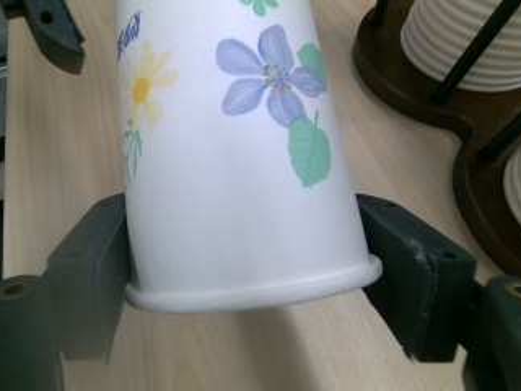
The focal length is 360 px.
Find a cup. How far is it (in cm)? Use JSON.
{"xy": [246, 227], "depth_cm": 5.6}
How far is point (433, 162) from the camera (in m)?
0.175
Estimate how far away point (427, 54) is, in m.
0.182
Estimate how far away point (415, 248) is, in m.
0.065
